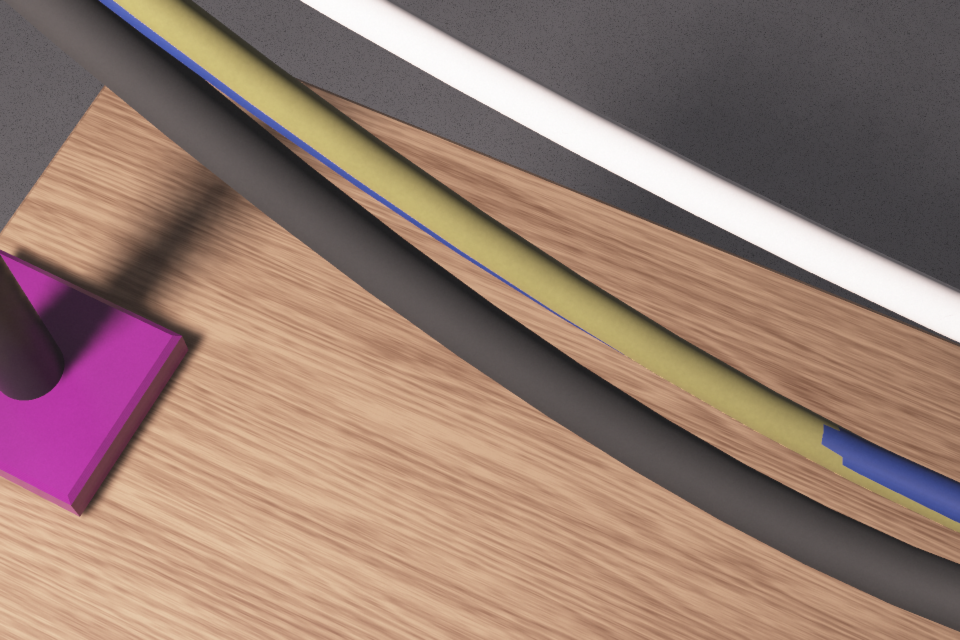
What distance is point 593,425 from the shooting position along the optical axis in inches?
11.27

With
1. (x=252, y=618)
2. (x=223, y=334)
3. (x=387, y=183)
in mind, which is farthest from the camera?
(x=223, y=334)

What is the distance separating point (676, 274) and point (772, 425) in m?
0.263

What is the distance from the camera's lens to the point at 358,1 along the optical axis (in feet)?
0.679

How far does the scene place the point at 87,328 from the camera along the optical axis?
19.34 inches

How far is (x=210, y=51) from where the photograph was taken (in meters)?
0.237

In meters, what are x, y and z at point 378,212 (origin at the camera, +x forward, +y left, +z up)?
(0.526, 0.035, 0.038)

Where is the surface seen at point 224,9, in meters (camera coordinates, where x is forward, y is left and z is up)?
(1.616, 0.274, 0.333)

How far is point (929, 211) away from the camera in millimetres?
1494

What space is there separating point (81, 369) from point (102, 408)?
0.052ft

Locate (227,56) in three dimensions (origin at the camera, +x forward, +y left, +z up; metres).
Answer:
(0.237, 0.040, 0.041)

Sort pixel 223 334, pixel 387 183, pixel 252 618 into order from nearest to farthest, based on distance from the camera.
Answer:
1. pixel 387 183
2. pixel 252 618
3. pixel 223 334

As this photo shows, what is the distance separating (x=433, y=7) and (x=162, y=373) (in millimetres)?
1178

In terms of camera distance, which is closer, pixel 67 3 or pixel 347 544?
pixel 67 3

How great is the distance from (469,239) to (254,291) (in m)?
0.275

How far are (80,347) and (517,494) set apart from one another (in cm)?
14.9

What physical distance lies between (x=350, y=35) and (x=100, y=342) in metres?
1.152

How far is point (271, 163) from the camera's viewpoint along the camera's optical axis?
0.871 ft

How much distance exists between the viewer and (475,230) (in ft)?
0.814

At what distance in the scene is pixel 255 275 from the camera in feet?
1.692

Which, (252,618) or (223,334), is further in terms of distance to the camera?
(223,334)

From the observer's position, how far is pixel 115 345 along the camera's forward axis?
48.8 cm

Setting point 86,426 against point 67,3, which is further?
point 86,426
